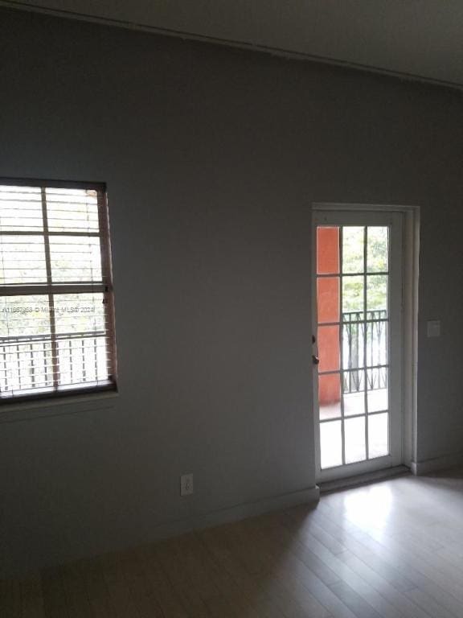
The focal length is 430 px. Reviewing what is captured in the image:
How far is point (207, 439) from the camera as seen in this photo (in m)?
2.66

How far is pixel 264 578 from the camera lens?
2.22 metres

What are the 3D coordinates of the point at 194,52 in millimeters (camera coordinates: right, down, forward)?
(-208, -1454, 2455)

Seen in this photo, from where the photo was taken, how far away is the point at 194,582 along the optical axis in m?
2.20

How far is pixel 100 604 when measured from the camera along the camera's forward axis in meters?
2.06

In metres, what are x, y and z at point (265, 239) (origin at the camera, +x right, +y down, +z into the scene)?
(0.22, -0.44, 2.74)

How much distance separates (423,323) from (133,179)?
2.36 meters

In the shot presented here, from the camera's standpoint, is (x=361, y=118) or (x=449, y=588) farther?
(x=361, y=118)

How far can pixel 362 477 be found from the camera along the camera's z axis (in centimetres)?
323

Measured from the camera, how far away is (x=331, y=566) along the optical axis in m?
2.30

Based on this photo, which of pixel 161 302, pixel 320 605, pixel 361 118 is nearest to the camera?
pixel 320 605

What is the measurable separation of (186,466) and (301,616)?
0.99 meters

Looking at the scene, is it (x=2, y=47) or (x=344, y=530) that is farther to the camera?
(x=344, y=530)

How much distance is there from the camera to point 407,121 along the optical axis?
10.2 ft

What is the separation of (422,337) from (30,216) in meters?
2.82

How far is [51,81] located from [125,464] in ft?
6.81

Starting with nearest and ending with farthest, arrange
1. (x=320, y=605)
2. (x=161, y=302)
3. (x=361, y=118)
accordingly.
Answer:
(x=320, y=605) < (x=161, y=302) < (x=361, y=118)

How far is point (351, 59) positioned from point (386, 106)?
1.58ft

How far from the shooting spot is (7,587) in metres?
2.18

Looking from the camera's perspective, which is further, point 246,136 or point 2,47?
point 246,136

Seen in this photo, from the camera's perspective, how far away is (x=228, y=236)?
2635 mm

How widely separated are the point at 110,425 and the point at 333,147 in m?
2.24

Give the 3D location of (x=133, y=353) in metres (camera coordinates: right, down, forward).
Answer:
(-0.55, 0.25, 2.44)
